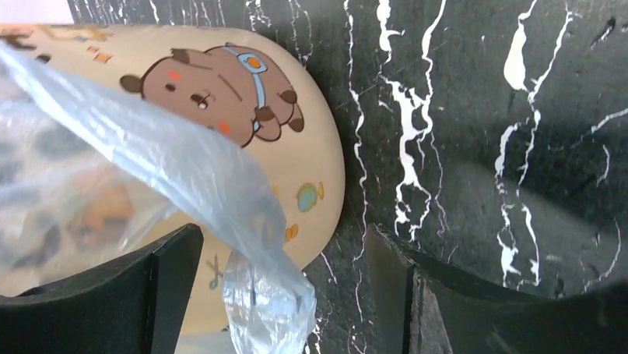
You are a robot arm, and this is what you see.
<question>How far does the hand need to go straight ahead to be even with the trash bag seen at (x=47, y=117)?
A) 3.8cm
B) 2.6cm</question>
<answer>B)</answer>
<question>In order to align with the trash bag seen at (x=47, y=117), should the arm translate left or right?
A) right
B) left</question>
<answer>B)</answer>
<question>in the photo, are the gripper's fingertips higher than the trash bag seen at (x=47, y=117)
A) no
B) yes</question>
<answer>A)</answer>
